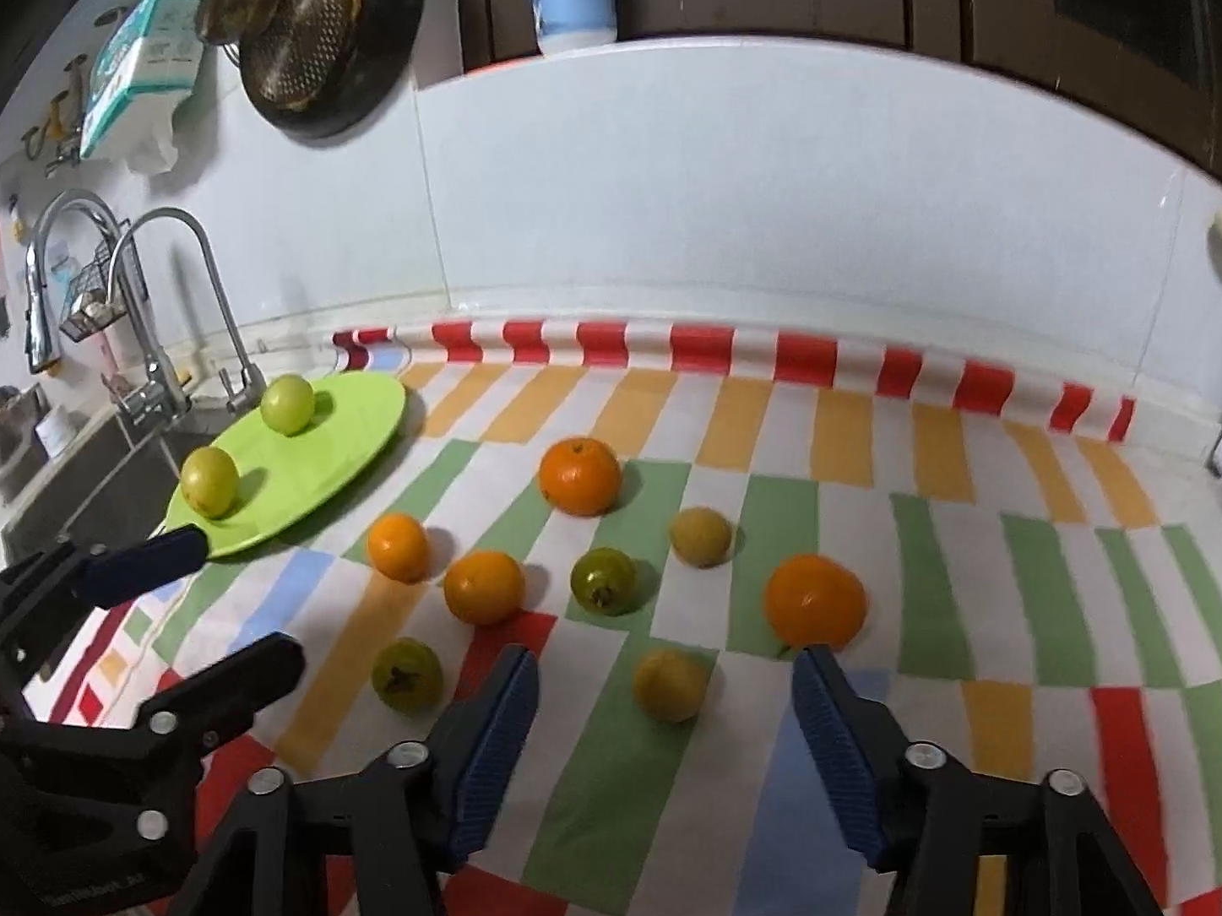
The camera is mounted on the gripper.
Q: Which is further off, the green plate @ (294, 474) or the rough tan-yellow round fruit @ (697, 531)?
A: the green plate
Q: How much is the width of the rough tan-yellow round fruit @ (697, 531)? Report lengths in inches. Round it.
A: ~1 in
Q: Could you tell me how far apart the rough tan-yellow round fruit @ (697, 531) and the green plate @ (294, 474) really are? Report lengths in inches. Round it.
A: ~12 in
